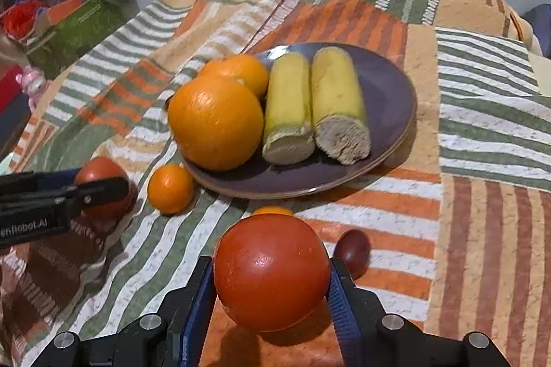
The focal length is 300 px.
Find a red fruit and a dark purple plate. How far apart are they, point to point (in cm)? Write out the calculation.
Red fruit: pixel (270, 262), depth ≈ 9.7 cm
Dark purple plate: pixel (387, 91), depth ≈ 21.1 cm
Difference in the image plane ≈ 13.9 cm
Depth difference = 21.1 - 9.7 = 11.4 cm
Total distance = √(difference in the image plane² + depth difference²) = √(13.9² + 11.4²) = 18.0 cm
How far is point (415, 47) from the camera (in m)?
0.254
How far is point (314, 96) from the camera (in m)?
0.196
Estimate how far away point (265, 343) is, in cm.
13.2
